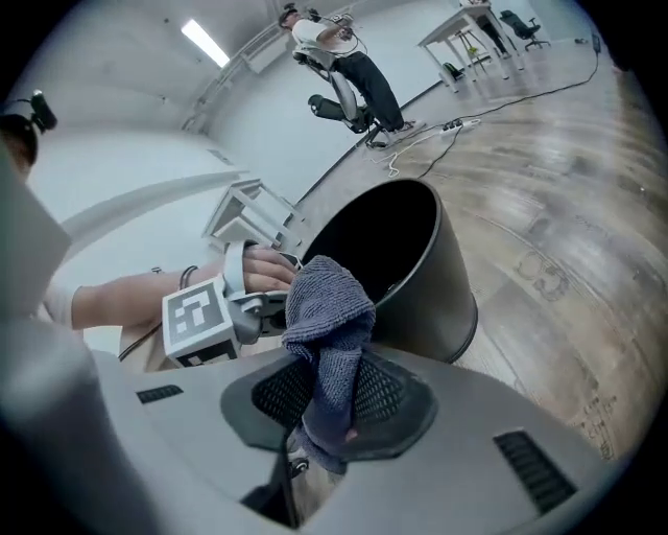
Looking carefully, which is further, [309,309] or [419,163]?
[419,163]

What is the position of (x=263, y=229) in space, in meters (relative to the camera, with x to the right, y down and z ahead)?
(-0.994, -0.516, 2.167)

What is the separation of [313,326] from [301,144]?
12.515 feet

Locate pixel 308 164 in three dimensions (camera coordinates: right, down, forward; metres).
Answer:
(-0.511, -2.193, 3.100)

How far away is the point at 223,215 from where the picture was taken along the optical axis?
1233 mm

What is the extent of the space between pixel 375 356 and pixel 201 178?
8.847 feet

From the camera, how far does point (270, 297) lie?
5.80 inches

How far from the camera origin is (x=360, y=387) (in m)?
0.08

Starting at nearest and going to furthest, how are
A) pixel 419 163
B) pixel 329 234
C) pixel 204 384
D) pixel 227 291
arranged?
pixel 204 384 → pixel 227 291 → pixel 329 234 → pixel 419 163

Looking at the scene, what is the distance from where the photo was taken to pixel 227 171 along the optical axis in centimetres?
220.7

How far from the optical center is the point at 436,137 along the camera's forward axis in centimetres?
70.5

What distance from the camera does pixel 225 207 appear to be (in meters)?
1.12

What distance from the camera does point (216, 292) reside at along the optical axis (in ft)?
0.43

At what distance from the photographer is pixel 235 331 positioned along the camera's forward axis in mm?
123

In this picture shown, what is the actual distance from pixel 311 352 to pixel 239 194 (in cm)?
139.1

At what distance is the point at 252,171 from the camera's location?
302.0 cm

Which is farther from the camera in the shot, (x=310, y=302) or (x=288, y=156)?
(x=288, y=156)

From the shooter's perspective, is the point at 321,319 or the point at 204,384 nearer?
the point at 204,384

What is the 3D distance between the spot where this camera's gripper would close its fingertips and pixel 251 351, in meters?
1.00

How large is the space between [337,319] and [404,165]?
103.7 centimetres

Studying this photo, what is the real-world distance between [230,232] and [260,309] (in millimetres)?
1920

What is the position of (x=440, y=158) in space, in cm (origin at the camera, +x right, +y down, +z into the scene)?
(51.1, -49.8, 56.8)

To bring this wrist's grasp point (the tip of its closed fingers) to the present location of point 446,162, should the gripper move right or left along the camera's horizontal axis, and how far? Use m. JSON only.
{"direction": "right", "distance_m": 0.501}

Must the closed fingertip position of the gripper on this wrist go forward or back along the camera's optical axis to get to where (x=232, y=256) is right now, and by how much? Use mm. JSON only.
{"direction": "forward", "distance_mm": 50}

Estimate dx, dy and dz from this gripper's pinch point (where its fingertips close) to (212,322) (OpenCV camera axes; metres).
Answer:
(-0.095, -0.004, 0.005)

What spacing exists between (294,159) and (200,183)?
2.02m

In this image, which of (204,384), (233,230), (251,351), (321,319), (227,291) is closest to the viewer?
(204,384)
